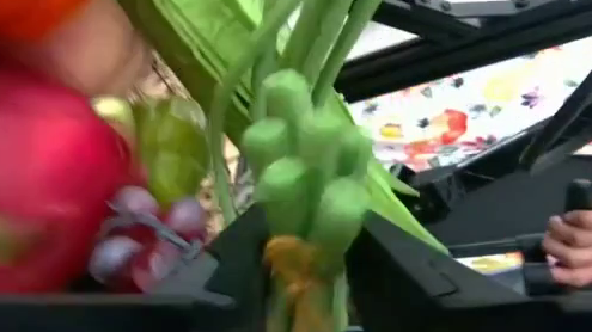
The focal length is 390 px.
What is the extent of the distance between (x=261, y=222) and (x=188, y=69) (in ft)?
0.34

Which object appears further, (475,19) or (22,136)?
(475,19)

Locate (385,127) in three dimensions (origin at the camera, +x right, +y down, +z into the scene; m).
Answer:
(0.565, -0.248, 2.479)

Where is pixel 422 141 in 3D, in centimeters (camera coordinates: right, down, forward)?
(73.2, -14.4, 227.6)

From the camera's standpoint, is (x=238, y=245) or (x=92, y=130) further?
(x=92, y=130)

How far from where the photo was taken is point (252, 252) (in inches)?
2.90

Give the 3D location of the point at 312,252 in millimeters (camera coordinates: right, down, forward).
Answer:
(4, 19, 87)

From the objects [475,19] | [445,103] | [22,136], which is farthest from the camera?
[445,103]

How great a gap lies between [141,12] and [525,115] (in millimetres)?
2286

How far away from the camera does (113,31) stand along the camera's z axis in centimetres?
15.1

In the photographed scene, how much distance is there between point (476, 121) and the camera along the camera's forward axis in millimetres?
2170

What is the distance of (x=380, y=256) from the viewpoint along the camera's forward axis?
7.8cm

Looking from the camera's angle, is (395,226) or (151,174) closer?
(395,226)

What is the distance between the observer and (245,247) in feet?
0.25

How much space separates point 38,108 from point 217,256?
10.2 centimetres

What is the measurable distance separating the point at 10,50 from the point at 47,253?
7.5cm

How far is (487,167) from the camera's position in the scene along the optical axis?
1.618ft

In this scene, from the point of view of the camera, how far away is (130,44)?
0.521 ft

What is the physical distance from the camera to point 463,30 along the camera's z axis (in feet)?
0.99

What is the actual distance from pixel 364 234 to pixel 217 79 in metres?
0.10

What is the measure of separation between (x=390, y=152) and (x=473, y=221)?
1.983ft

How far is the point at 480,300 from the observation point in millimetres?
59

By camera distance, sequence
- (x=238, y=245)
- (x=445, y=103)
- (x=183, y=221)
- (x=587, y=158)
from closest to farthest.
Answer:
(x=238, y=245) → (x=183, y=221) → (x=587, y=158) → (x=445, y=103)
